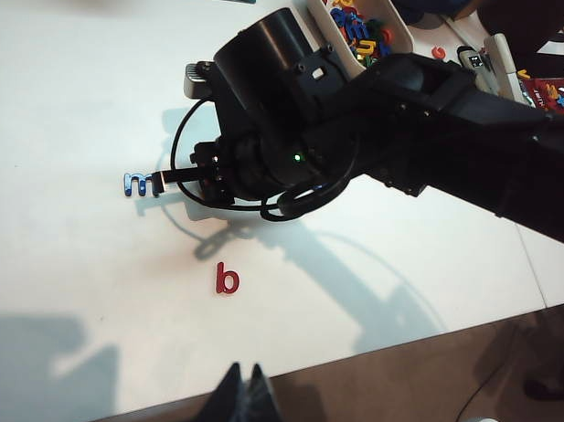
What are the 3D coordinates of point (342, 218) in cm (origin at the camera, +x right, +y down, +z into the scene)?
(7.5, 1.0, 51.4)

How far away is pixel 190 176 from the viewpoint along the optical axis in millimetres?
369

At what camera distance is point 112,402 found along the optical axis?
0.363 meters

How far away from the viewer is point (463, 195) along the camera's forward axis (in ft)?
0.730

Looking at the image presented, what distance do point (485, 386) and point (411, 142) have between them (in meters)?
1.489

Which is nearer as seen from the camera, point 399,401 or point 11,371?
point 11,371

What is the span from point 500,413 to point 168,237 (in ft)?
4.756

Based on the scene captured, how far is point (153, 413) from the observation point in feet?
1.202

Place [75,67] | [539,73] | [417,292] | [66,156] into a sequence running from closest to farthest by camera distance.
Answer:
[66,156] < [75,67] < [417,292] < [539,73]

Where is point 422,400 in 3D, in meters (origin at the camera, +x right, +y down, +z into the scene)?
(0.446, 0.601, 1.314)

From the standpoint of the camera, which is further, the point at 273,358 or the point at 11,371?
the point at 273,358

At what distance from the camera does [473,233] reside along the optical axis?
0.584 metres

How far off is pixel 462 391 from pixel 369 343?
113.0 centimetres

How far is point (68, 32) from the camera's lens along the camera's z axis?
1.537ft

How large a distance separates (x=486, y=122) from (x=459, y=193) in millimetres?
38

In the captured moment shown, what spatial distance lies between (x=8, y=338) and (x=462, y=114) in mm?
384

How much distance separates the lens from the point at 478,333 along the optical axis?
147.9 cm

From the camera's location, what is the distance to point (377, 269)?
50.7 centimetres

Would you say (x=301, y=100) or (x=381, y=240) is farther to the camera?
(x=381, y=240)

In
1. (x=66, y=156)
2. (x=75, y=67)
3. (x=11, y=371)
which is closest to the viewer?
(x=11, y=371)

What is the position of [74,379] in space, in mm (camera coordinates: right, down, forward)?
(-178, 145, 358)

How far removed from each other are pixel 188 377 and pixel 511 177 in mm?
324

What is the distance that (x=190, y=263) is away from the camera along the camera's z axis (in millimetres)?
428
